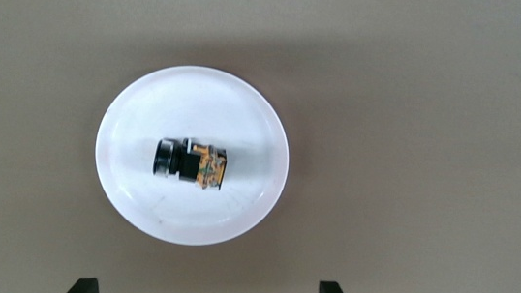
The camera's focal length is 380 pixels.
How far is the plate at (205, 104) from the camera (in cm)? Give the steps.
True span ≈ 18.3 cm
Opposite edges: (96, 155), (288, 155)
Apparent span = 288 − 96 = 192 px
Distance = focal length × true span / apparent span = 380 × 18.3 / 192 = 36.2 cm
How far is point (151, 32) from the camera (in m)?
0.33
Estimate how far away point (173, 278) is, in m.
0.43
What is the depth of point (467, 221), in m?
0.41
